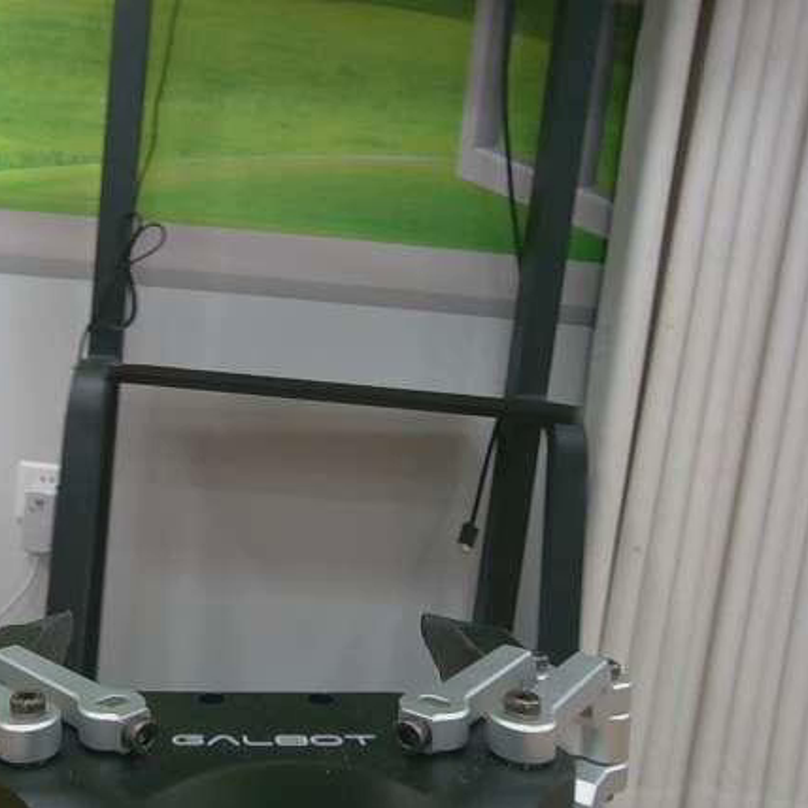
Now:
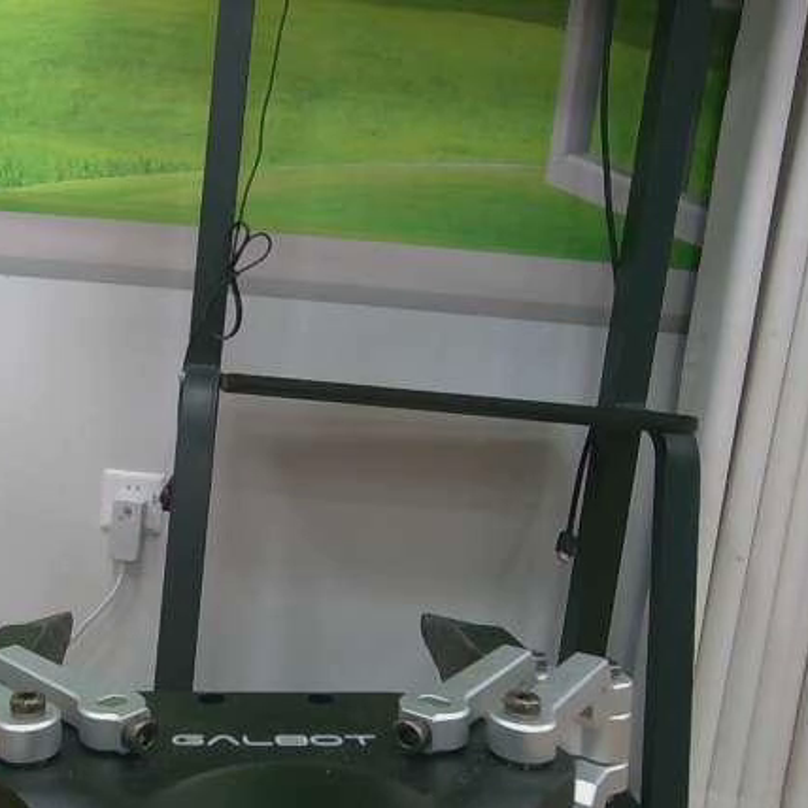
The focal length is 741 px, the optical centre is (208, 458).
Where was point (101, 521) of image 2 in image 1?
[14, 513]
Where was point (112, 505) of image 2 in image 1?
[24, 496]
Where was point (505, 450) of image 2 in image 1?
[418, 442]
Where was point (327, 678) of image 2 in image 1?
[244, 670]
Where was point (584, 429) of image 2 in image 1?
[491, 421]
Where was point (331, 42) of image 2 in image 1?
[240, 34]
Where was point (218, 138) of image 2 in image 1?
[115, 129]
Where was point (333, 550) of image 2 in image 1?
[248, 542]
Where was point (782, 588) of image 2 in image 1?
[680, 578]
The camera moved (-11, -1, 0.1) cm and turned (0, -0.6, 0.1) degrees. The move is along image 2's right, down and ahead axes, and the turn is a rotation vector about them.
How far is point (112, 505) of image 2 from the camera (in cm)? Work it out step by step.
Match in image 1: (24, 496)
Lens distortion: small
Corrected for the turn = (24, 496) rotated by (0, 0.6, -0.1) degrees = (32, 496)
Disparity in x = 32 − 112 = -80 px
Pixels from centre = 32 − 208 = -176 px
Depth = (focal length × move right − pixels from centre × move ahead) / disparity = (741 × (-11) − (-176) × 0.1) / (-80) = (-8151 − (-17.6)) / (-80) = -8133.4 / (-80) = 101.7 cm
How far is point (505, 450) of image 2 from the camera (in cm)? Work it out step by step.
Match in image 1: (418, 442)
Lens distortion: small
Corrected for the turn = (418, 442) rotated by (0, 0.6, -0.1) degrees = (426, 442)
Disparity in x = 426 − 505 = -79 px
Pixels from centre = 426 − 208 = 218 px
Depth = (focal length × move right − pixels from centre × move ahead) / disparity = (741 × (-11) − 218 × 0.1) / (-79) = (-8151 − 21.8) / (-79) = -8172.8 / (-79) = 103.5 cm
